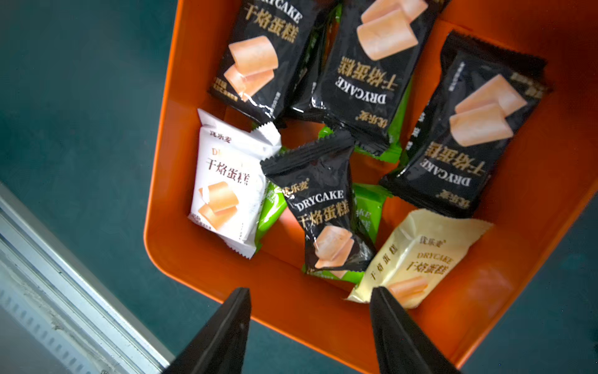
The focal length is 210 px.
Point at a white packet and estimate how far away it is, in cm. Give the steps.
Location: (231, 183)
Endpoints: (195, 178), (265, 191)
Size in the image = sqrt((265 - 195)**2 + (191 - 178)**2) = 71 px
Actual size ~ 4.7 cm
Depth = focal length * actual size / size in the image = 210 * 4.7 / 71 = 13.9 cm
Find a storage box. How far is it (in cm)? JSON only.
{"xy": [543, 184], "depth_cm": 10.2}
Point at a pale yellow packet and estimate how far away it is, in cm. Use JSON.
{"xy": [428, 243], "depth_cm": 12.3}
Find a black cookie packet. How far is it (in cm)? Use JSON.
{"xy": [489, 92], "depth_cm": 10.4}
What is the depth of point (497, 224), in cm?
11.9
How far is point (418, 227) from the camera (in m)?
0.12
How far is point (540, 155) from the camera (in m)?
0.11
